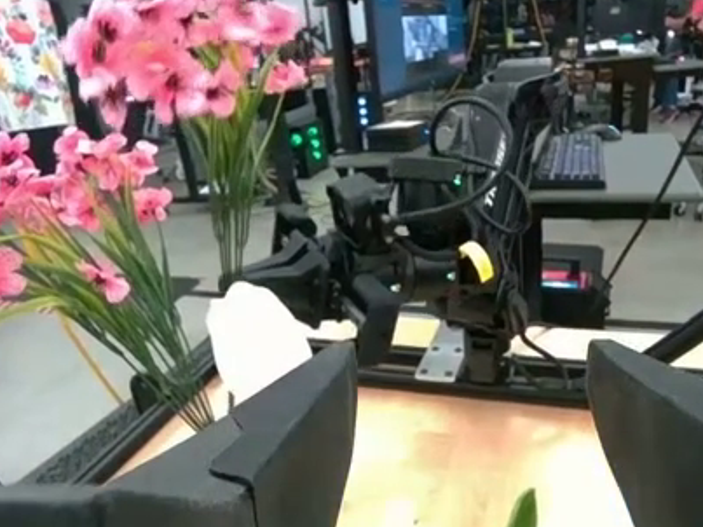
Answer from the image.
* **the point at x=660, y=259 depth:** 10 ft
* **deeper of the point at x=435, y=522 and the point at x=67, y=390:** the point at x=67, y=390
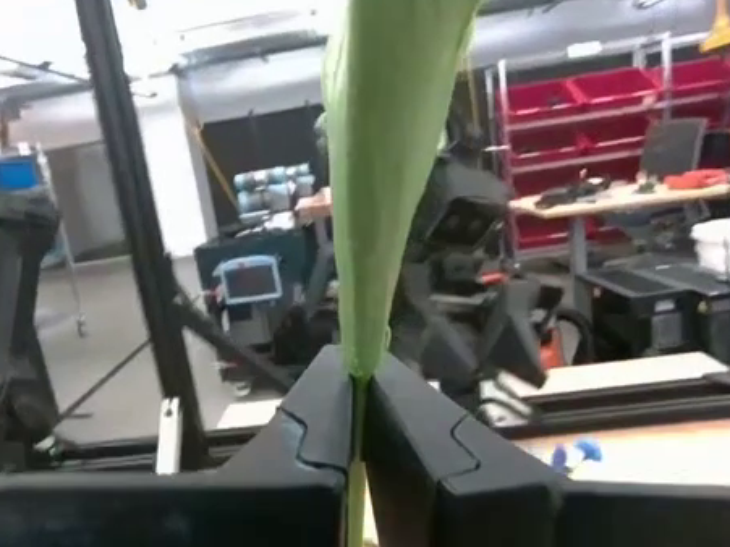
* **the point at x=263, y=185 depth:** 9 ft
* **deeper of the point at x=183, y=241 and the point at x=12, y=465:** the point at x=183, y=241
